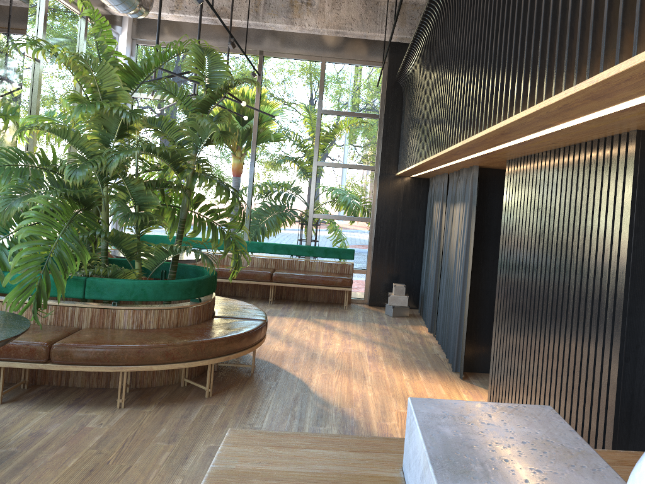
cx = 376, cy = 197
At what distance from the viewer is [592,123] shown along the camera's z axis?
8.04ft

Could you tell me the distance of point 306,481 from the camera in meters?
1.11

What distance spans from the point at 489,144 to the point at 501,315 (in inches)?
60.2

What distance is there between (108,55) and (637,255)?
4846mm

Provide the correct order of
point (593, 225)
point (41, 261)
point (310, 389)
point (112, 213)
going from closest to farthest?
point (593, 225), point (41, 261), point (112, 213), point (310, 389)

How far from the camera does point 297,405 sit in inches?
169

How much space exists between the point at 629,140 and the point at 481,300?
10.6 feet

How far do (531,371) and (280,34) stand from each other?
6.70 metres

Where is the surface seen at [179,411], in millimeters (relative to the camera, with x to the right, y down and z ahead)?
(-1403, 1533, 3996)

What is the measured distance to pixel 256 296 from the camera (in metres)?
8.53

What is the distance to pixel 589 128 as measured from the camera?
8.45 feet

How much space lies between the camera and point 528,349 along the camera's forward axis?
3.67m

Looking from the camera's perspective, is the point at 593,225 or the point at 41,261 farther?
the point at 41,261

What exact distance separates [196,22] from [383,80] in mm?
2879

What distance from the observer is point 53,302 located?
431 cm

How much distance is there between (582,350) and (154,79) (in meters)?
5.13

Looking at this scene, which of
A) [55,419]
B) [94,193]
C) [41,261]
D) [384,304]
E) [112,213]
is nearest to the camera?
[55,419]

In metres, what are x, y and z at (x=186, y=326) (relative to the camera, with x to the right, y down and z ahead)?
(-1.54, 1.05, 4.55)

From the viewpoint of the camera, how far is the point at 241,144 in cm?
870

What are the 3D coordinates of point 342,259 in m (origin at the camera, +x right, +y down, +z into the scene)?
(-0.52, 0.98, 8.77)

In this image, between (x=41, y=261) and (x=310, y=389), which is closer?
(x=41, y=261)

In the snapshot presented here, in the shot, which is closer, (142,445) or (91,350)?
(142,445)

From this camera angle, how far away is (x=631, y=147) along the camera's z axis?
2541mm
